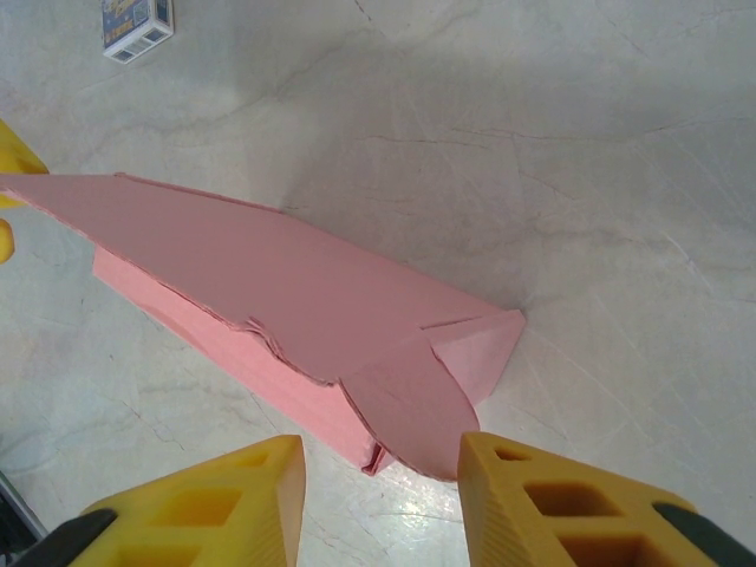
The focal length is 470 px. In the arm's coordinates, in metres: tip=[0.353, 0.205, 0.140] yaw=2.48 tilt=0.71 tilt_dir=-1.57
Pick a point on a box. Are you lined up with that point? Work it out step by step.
Box: at (135, 24)
Where the gripper would land if lowered straight down: (514, 384)
Offset right in the picture ≈ -0.247 m
Offset up in the picture ≈ 0.237 m
Picture right, in the arm's axes = (cos(yaw), sin(yaw)) = (cos(2.48), sin(2.48)) = (-0.789, 0.614)
Picture up, in the arm's axes = (-sin(yaw), cos(yaw)) = (-0.614, -0.789)
Move = offset right × picture right + offset up × picture up = -0.247 × (-0.789, 0.614) + 0.237 × (-0.614, -0.789) = (0.049, -0.339) m
New position = tip + move = (0.353, 0.205) + (0.049, -0.339) = (0.402, -0.134) m
Length of the move = √(0.049² + (-0.339)²) = 0.343 m
Lined up (within 0.02 m)? 0.343 ≥ 0.02, so no
